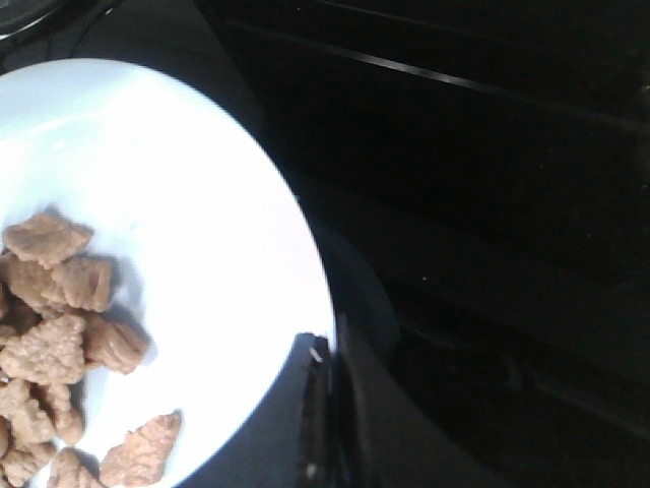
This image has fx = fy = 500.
Question: point (477, 430) further from lens than point (269, 358)
Answer: yes

Question: Quick one: depth of point (382, 410)? Roughly is fine.
Answer: 80 mm

Question: Point (269, 358) from point (99, 237), distance? Roughly is fine.
Answer: 72 mm

Question: Determine whether point (99, 237) is located at a distance greater than 130 mm from the camera.
Answer: yes

Question: Now find how far point (76, 353) is from point (477, 430). Roughly is fine.
Answer: 126 mm

Question: What's the distance to point (81, 375) from the camera position? Roughly is fine.
Answer: 151 mm

Question: Work out how far point (362, 255) is from the camera's viewpoint. Roughly is fine.
Answer: 185 mm

Question: From the camera, how far is point (76, 353)? Roughly is fine.
Answer: 148 mm

